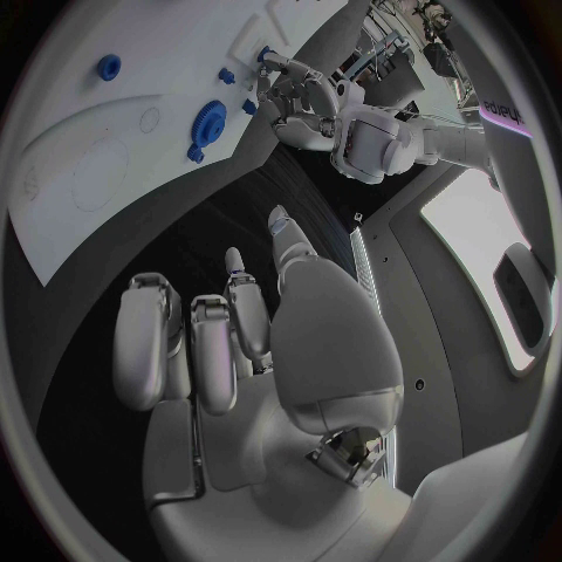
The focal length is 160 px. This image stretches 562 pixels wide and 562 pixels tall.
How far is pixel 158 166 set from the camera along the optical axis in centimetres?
14.8

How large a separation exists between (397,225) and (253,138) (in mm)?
2703

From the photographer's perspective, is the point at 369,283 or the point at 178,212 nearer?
the point at 178,212

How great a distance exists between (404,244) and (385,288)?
26.26 inches

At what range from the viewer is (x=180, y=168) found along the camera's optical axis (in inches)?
7.59

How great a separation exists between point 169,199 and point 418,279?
2324 mm

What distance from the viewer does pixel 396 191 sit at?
2343mm

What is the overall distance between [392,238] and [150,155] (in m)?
2.821

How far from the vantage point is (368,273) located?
216.3cm

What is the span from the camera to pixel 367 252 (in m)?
2.370

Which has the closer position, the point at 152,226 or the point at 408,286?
the point at 152,226

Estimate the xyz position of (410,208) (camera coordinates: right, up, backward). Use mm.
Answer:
(2268, 975, -2006)

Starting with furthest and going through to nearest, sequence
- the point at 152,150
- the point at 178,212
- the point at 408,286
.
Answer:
1. the point at 408,286
2. the point at 178,212
3. the point at 152,150

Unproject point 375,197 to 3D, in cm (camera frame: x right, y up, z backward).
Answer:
(188.3, 127.6, -251.3)

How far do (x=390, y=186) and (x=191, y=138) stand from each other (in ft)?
11.092

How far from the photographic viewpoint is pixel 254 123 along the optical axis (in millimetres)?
317

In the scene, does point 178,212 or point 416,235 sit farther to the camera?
point 416,235

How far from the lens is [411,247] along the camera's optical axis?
1.739 m

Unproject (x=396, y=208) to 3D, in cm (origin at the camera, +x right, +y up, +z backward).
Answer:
(215.2, 103.3, -225.0)

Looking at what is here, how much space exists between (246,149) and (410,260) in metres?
2.294

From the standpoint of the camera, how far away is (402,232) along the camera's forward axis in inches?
77.66

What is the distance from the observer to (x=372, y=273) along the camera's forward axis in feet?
6.904

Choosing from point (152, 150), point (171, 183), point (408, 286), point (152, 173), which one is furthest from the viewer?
point (408, 286)
